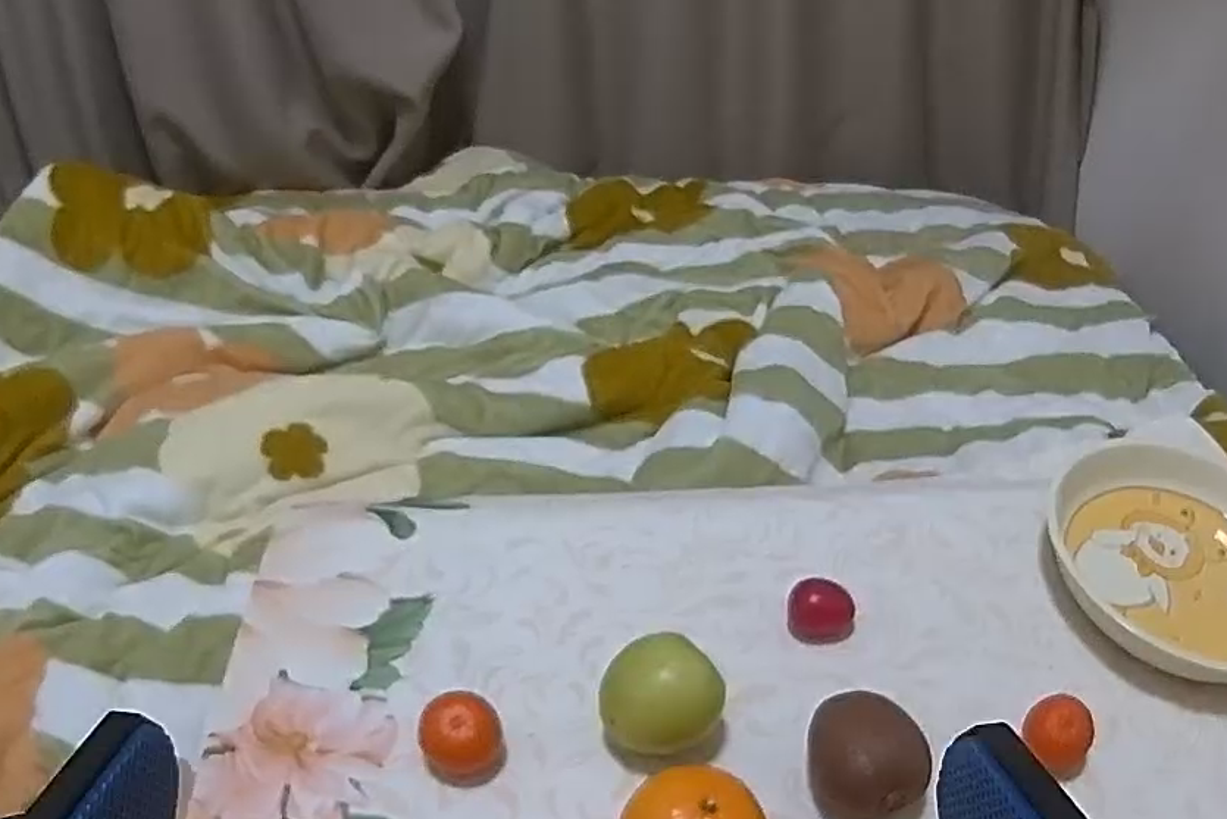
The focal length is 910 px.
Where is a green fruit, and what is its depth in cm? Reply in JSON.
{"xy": [660, 690], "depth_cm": 37.3}
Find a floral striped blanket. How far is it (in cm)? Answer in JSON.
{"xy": [8, 537], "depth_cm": 80.3}
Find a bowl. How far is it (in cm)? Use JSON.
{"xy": [1192, 569], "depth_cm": 44.8}
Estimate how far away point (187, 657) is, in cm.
68.6
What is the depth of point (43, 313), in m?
1.028
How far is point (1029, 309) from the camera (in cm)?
105.9
